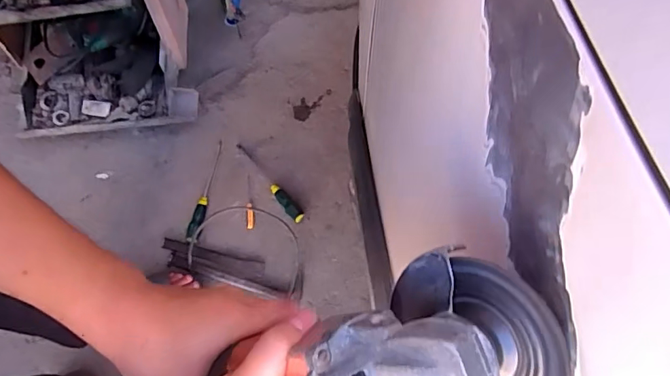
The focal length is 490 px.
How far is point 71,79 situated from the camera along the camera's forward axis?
1090 millimetres

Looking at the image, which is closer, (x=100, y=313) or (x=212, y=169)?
(x=100, y=313)

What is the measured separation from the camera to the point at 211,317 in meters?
0.34

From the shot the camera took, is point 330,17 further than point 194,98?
Yes

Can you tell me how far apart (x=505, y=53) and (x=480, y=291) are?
141 millimetres

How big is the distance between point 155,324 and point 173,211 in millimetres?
881

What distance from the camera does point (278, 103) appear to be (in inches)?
48.10

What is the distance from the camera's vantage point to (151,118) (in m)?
1.10

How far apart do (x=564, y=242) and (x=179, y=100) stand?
1.00m

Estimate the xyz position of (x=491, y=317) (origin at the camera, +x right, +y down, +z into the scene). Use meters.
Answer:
(0.085, 0.071, 0.269)

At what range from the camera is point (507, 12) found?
0.29 meters

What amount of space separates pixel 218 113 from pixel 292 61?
226 millimetres

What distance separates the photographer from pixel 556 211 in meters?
0.25

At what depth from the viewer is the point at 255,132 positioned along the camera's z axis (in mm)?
1198

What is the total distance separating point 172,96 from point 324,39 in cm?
40.9

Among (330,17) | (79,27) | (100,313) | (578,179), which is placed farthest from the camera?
(330,17)

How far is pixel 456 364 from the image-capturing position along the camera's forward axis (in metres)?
0.22

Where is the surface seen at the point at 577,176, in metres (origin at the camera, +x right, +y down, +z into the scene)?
(0.114, -0.006, 0.232)

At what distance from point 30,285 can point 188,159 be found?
0.90 m

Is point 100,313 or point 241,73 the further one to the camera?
point 241,73

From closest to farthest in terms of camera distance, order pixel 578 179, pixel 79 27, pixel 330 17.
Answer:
pixel 578 179, pixel 79 27, pixel 330 17

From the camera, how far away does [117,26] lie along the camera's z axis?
1106 mm

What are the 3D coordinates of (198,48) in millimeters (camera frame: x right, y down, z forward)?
(-358, -367, 1298)
